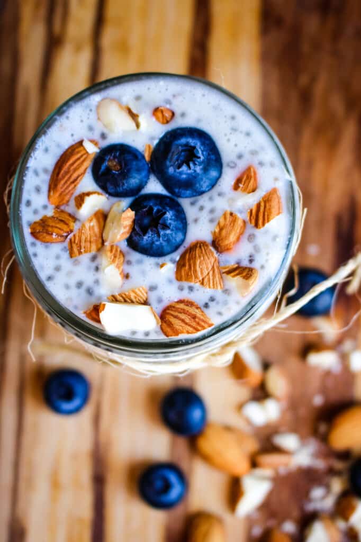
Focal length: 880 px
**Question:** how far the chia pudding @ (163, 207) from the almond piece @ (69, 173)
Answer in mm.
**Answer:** 26 millimeters

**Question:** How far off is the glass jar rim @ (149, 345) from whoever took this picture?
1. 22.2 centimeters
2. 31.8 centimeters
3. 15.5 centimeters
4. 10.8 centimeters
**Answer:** 1

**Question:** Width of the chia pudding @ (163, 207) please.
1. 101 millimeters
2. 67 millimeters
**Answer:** 2

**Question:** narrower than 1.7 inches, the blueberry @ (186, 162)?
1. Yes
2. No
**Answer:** 1

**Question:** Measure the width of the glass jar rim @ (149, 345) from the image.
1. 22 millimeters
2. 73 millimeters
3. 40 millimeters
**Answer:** 2

